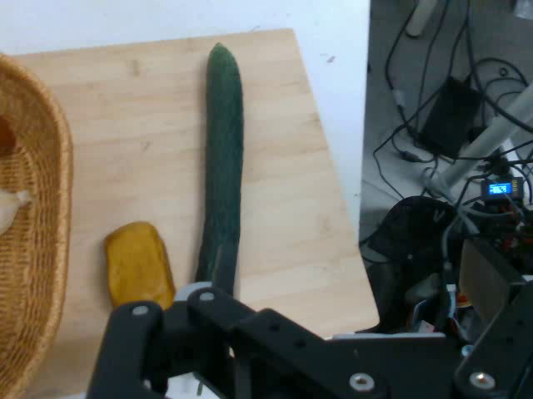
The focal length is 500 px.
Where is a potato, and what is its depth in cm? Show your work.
Pixel: (137, 266)
Endpoints: (106, 269), (169, 263)
Size in pixels = sqrt((169 - 106)^2 + (269 - 263)^2) = 63 px
Actual size ≈ 5.1 cm
Distance = focal length * actual size / size in pixels = 500 * 5.1 / 63 = 40.5 cm
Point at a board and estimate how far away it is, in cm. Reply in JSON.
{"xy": [283, 208], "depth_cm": 51.0}
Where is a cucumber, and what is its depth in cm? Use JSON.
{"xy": [223, 158], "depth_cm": 49.1}
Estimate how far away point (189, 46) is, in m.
0.561
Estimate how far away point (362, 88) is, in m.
0.589
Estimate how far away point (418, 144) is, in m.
1.287
